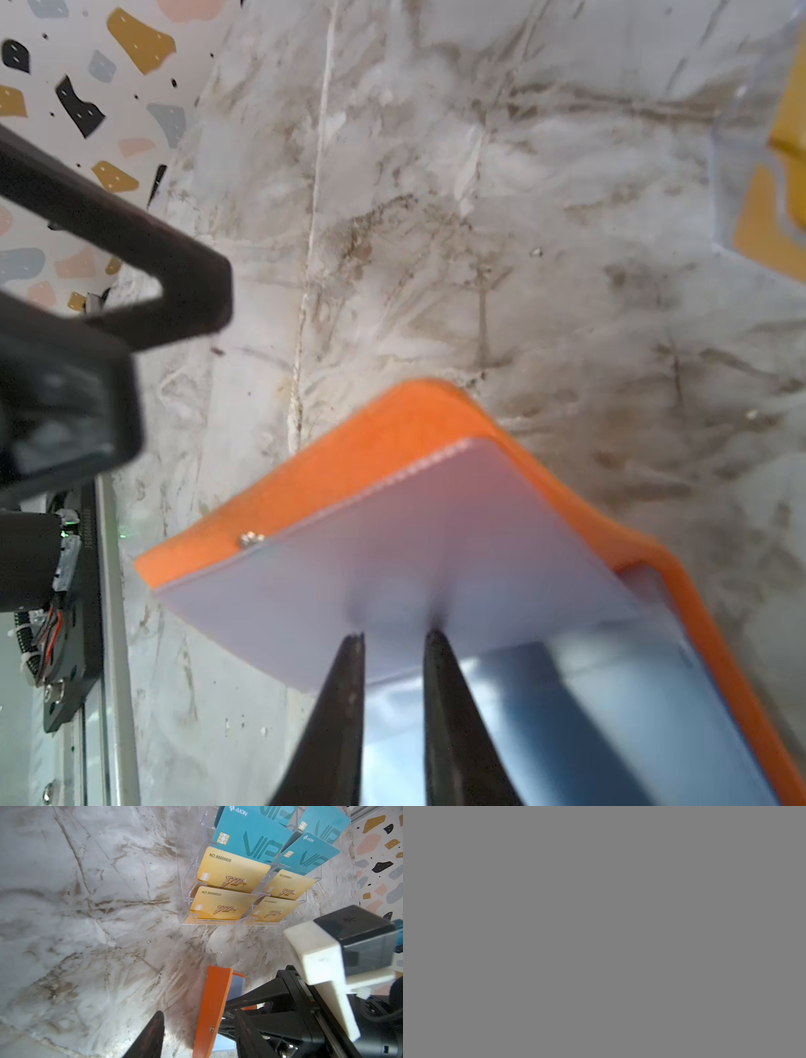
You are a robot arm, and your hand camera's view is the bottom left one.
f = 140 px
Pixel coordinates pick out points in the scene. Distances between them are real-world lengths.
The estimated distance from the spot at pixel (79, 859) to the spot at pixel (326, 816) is 10.8 in.
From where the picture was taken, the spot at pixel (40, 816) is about 5.1 in away.
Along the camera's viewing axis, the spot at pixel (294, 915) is 12.0 in out.
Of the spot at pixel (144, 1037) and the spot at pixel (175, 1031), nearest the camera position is the spot at pixel (144, 1037).
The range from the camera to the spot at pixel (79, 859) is 5.5 in.
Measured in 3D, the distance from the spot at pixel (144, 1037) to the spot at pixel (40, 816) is 7.9 in.
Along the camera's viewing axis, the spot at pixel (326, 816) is 6.4 in out.
